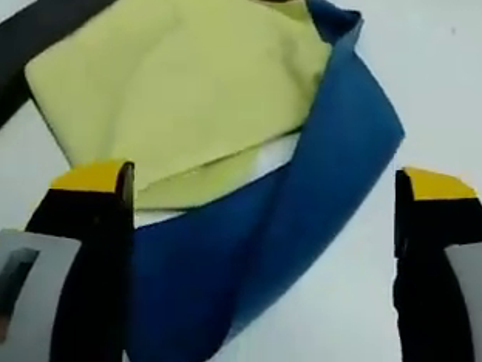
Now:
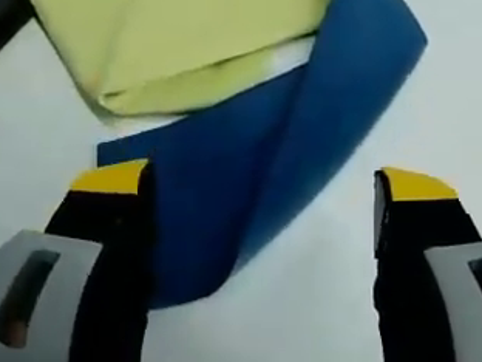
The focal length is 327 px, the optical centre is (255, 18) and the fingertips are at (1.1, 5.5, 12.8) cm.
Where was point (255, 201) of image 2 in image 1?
[240, 284]
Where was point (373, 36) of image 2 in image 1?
[353, 131]
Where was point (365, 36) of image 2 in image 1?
[346, 131]
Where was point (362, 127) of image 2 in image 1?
[337, 223]
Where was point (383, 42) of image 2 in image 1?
[363, 137]
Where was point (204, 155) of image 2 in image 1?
[195, 249]
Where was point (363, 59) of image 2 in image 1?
[343, 156]
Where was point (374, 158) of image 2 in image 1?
[347, 257]
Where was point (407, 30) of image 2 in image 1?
[386, 123]
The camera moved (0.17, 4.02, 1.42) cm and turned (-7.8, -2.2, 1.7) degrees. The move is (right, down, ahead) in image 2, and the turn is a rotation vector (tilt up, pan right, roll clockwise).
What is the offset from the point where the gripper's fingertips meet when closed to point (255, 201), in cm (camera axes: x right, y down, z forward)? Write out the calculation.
In image 1: (240, 284)
Lens distortion: too large to triangulate
Depth ≈ 13.3 cm
Right of the camera ≈ 0.0 cm
Down from the camera ≈ 8.3 cm
From the fingertips = (right, down, depth) - fingertips = (0.0, 8.3, 13.3) - (1.1, 5.5, 12.8) = (-1.1, 2.8, 0.5) cm
Between the fingers? no
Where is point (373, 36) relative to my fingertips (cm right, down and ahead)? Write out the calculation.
In image 1: (353, 131)
Lens distortion: too large to triangulate
Depth ≈ 22.1 cm
Right of the camera ≈ 8.3 cm
Down from the camera ≈ 1.2 cm
From the fingertips = (right, down, depth) - fingertips = (8.3, 1.2, 22.1) - (1.1, 5.5, 12.8) = (7.2, -4.3, 9.3) cm
Between the fingers? no
